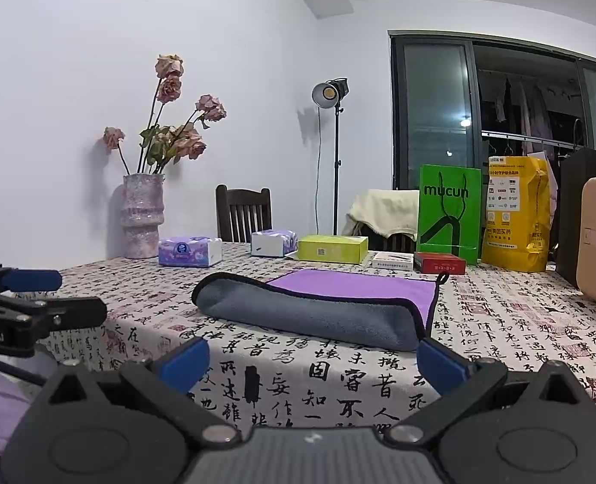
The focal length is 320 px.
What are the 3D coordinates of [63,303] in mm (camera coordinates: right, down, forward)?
(-137, 32, 146)

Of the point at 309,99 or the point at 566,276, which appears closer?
the point at 566,276

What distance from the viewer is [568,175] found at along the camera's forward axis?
602mm

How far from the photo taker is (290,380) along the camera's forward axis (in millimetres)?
275

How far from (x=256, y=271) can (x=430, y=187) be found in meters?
0.515

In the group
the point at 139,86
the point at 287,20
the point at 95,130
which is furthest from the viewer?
the point at 287,20

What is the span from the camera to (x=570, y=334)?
28.5 cm

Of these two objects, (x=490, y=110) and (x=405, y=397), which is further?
(x=490, y=110)

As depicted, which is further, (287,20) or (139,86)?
(287,20)

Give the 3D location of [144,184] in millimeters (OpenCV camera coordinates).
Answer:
(-429, -166, 808)

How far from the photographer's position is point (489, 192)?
0.755 metres

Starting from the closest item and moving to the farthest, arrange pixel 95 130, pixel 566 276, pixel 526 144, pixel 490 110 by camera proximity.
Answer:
1. pixel 566 276
2. pixel 95 130
3. pixel 526 144
4. pixel 490 110

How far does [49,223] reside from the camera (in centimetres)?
64.1

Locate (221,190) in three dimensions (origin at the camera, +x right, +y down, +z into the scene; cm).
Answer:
(-32.7, -21.9, 132.7)

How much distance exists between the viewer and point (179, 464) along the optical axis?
4.2cm

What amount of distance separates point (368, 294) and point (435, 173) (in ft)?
1.593

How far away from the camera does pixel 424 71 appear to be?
212.3 centimetres

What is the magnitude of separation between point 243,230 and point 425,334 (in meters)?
1.277

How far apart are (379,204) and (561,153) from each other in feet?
7.821

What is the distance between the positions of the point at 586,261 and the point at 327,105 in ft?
6.097

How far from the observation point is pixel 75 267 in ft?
2.315

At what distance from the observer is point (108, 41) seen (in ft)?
2.341

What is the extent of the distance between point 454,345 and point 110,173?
952 mm
